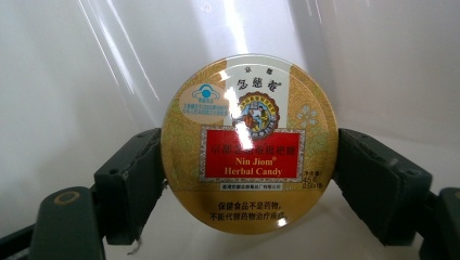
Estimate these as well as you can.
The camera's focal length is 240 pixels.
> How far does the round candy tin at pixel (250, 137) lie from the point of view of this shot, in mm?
74 millimetres
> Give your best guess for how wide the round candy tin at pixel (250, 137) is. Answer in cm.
6 centimetres
